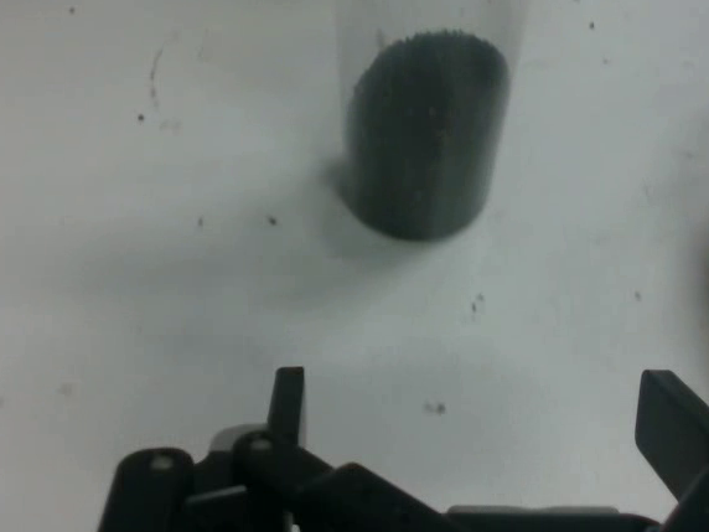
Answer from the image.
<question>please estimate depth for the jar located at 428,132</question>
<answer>10.8 inches.</answer>
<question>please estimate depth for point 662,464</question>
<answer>6.4 inches.</answer>
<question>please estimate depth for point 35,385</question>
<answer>11.4 inches.</answer>
